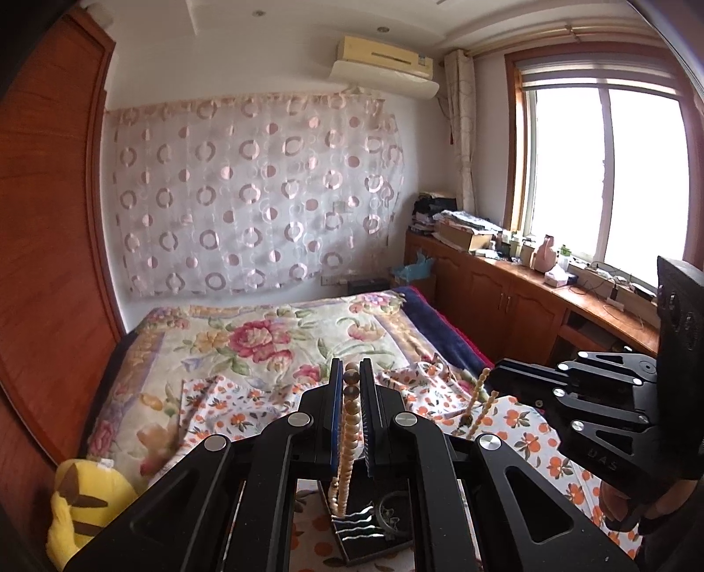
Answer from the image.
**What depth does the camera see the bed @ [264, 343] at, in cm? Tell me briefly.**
I'd estimate 105 centimeters.

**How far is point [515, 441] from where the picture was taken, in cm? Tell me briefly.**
Maybe 36 centimeters.

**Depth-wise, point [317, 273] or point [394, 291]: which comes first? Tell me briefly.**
The nearer one is point [394, 291].

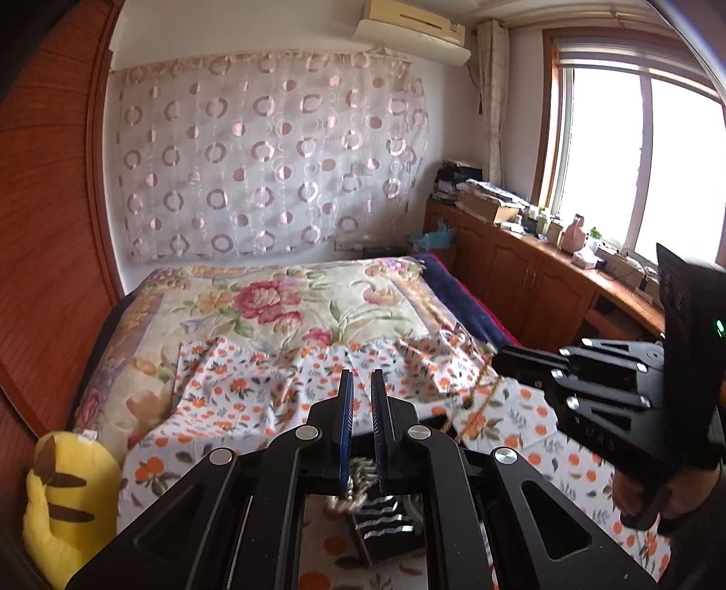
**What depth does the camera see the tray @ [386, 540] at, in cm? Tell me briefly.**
I'd estimate 17 centimeters.

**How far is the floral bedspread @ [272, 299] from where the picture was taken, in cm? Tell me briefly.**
Maybe 104 centimeters.

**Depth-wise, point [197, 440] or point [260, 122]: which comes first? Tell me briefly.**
The nearer one is point [197, 440].

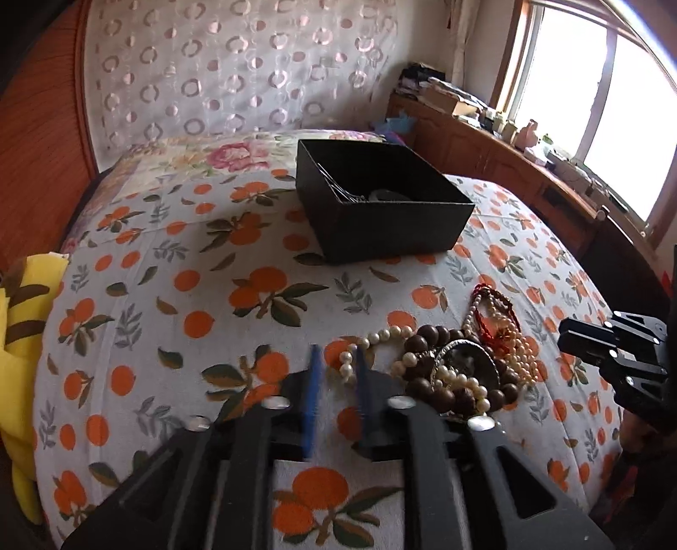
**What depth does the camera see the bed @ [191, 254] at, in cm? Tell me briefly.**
I'd estimate 19 centimeters.

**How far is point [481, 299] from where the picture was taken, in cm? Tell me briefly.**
Maybe 20 centimeters.

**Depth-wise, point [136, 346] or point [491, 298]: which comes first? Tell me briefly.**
The nearer one is point [136, 346].

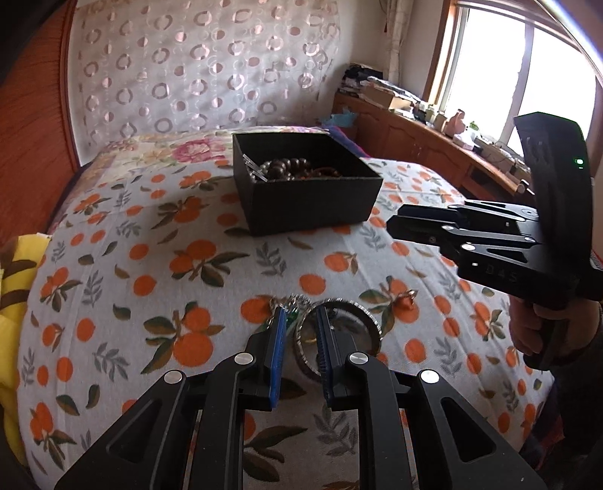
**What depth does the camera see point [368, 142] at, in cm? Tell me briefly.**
I'd estimate 170 centimeters.

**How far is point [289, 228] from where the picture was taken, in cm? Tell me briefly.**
Maybe 21 centimeters.

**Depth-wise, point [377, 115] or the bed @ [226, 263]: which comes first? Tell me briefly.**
The nearer one is the bed @ [226, 263].

